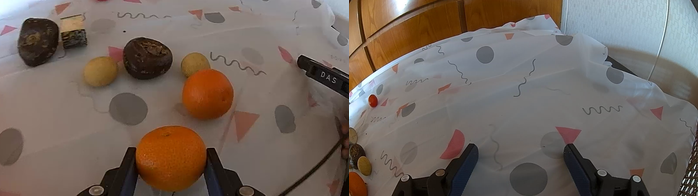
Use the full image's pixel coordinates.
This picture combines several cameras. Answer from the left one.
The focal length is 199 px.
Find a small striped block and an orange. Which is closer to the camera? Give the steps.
Small striped block: pixel (73, 31), depth ≈ 16.3 cm
Orange: pixel (171, 158), depth ≈ 9.8 cm
Compare the depths: 9.8 < 16.3
Answer: orange
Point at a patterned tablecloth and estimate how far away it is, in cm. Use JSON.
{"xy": [42, 121], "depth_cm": 13.2}
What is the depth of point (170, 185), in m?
0.099
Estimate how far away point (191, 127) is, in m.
0.153
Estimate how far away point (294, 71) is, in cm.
22.8
